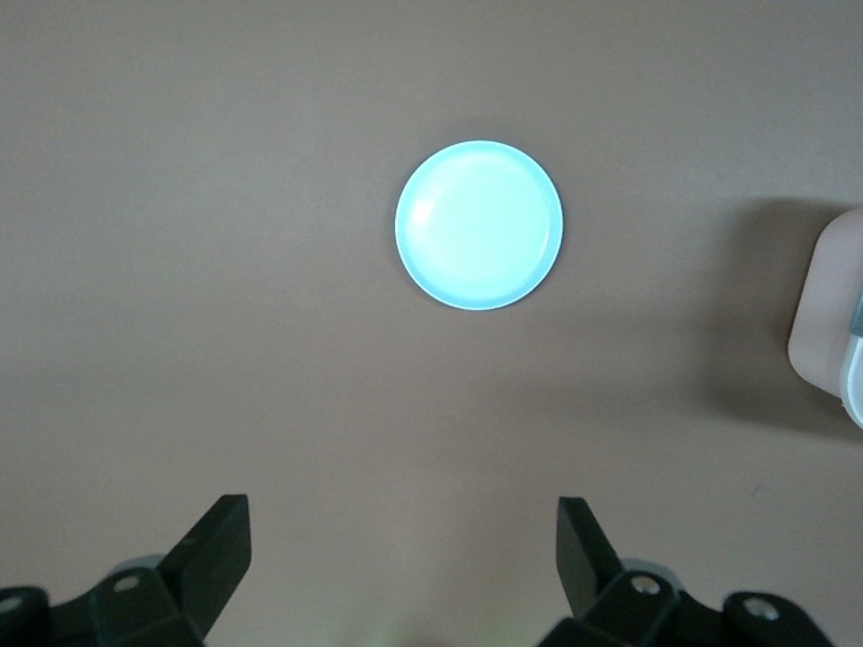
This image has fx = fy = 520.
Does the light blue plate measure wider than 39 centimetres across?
no

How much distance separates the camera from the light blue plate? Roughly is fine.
~59 centimetres

